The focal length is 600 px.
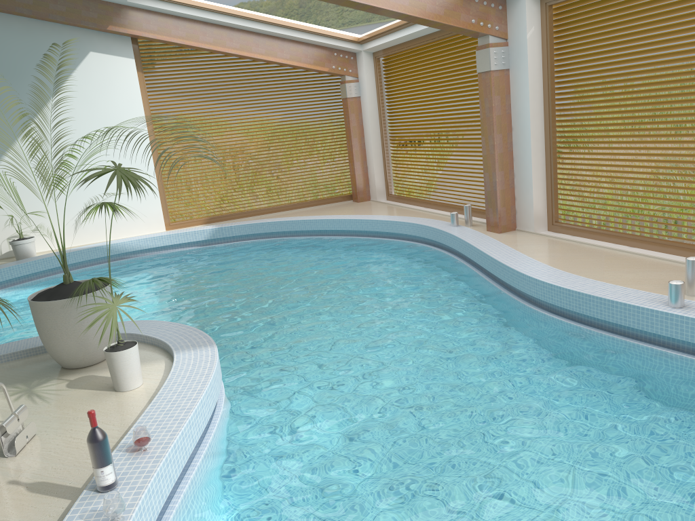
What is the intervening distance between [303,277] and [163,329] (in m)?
2.89

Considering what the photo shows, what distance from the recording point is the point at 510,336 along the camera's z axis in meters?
5.42

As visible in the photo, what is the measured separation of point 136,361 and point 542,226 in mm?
5750

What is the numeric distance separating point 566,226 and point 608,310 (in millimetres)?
2982

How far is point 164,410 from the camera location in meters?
3.94

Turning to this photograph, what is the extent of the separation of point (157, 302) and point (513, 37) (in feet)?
18.9

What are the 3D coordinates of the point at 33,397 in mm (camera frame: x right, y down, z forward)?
(-2392, 1047, 4586)

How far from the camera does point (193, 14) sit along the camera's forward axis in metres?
10.7

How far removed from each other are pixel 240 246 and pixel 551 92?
5.89 metres

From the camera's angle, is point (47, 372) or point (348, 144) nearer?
point (47, 372)

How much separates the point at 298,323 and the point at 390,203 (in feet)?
21.0

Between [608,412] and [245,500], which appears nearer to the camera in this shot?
[245,500]

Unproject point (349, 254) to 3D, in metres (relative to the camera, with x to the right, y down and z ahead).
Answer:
(0.03, -0.10, 9.37)

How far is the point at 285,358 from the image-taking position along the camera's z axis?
548 cm

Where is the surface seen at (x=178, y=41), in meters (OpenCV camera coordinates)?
(-3.09, -4.01, 11.03)

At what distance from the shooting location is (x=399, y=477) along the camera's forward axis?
3508 mm

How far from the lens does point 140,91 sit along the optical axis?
37.3ft

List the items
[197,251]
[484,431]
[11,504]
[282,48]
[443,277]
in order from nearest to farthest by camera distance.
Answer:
[11,504], [484,431], [443,277], [197,251], [282,48]

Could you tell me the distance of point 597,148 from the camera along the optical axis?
750cm

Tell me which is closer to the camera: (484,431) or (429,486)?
(429,486)

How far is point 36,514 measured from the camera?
10.2ft

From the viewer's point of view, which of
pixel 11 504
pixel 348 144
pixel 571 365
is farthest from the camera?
pixel 348 144

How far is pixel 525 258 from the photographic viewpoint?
263 inches
